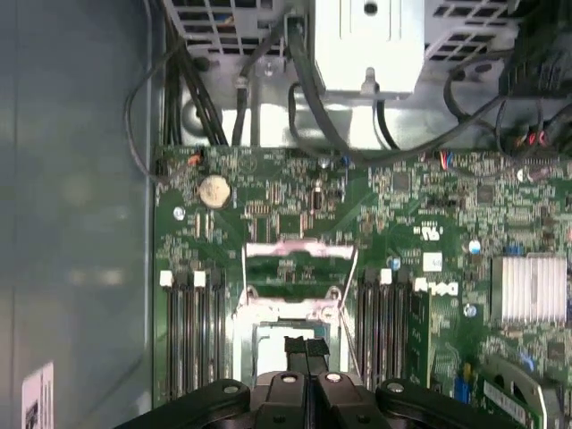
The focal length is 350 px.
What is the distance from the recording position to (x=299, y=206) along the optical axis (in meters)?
0.236

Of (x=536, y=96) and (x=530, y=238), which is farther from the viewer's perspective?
(x=530, y=238)

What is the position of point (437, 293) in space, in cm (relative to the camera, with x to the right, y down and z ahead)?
(10.3, 5.1, 23.9)

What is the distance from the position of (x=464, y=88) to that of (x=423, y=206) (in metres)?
0.095

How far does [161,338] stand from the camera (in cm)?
23.2

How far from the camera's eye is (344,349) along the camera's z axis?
236 millimetres

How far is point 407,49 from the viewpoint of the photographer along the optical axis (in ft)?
0.504

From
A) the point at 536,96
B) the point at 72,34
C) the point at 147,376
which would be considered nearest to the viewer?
the point at 72,34

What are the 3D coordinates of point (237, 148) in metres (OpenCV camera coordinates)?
(-0.032, -0.046, 0.234)

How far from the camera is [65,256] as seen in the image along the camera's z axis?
0.137 meters

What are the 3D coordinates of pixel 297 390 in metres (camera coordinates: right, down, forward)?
(0.003, 0.052, 0.106)

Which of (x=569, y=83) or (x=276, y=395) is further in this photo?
(x=569, y=83)

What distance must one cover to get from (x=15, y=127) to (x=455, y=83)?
10.31 inches

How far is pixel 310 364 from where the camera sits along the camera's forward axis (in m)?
0.131

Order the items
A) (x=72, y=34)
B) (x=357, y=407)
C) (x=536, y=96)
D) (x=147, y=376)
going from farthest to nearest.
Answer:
(x=147, y=376) → (x=536, y=96) → (x=72, y=34) → (x=357, y=407)

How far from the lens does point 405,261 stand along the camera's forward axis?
238 millimetres

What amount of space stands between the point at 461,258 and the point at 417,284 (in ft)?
0.151

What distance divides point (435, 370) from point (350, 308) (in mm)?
73

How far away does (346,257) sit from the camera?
0.777 feet

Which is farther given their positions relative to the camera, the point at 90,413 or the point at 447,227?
the point at 447,227

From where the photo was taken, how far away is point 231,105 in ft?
0.821

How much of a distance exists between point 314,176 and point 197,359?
144 millimetres

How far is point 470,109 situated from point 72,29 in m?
0.247
